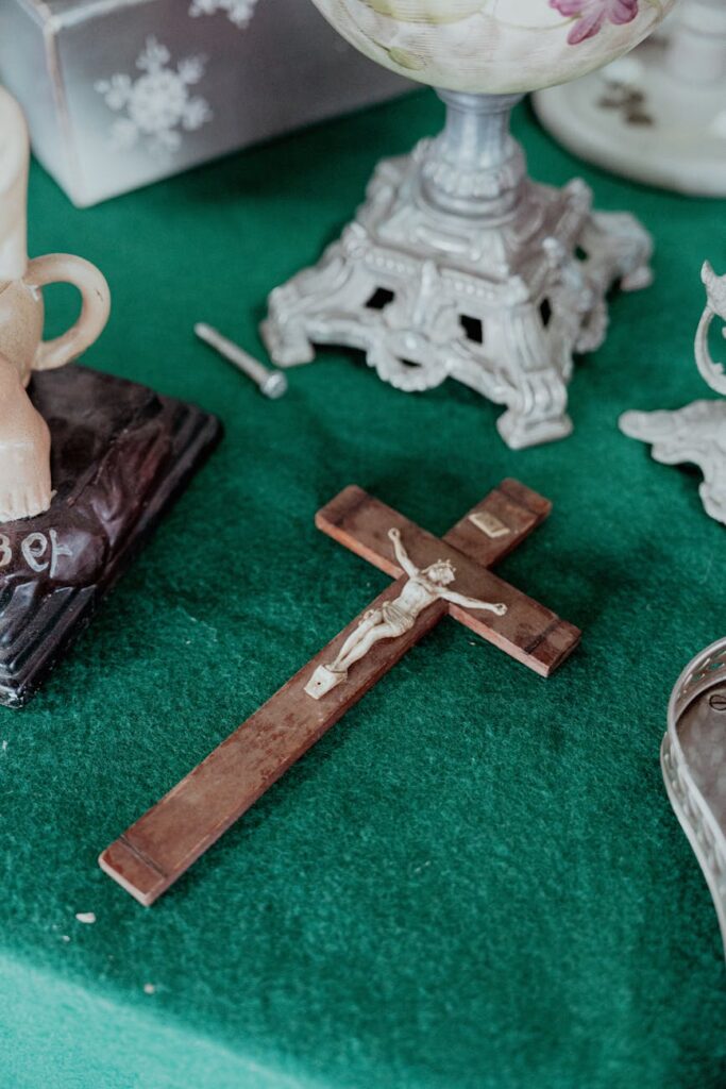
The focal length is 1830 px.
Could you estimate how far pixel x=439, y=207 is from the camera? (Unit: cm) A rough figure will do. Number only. 80
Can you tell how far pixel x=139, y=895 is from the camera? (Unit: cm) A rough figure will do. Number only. 64
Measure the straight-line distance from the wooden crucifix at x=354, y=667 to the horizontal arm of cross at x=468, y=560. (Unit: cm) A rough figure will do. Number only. 7
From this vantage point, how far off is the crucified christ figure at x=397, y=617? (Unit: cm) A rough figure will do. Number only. 70
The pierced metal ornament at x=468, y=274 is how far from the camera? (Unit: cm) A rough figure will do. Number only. 79
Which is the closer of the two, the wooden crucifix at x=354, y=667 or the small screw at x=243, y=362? wooden crucifix
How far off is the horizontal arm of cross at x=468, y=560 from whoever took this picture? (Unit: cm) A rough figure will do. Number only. 73
